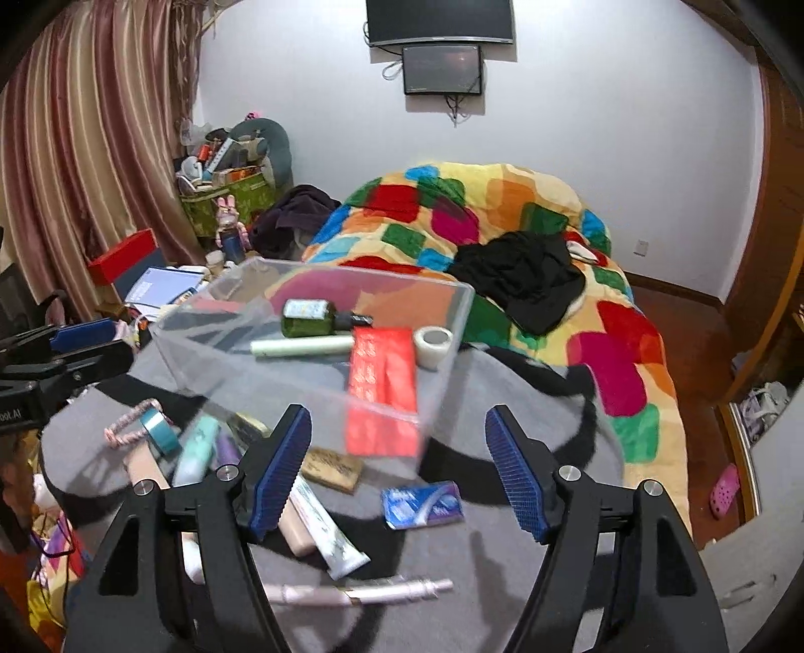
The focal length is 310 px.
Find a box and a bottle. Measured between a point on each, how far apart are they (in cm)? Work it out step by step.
Box: pixel (219, 309), depth ≈ 29.8 cm
Bottle: pixel (305, 318), depth ≈ 29.9 cm
Offset in the image plane ≈ 10.2 cm
Depth offset = 29.9 − 29.8 = 0.1 cm
Straight-line distance = √(offset in the image plane² + depth offset²) = √(10.2² + 0.1²) = 10.2 cm
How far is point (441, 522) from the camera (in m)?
0.167
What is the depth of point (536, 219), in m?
0.748
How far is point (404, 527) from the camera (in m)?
0.162
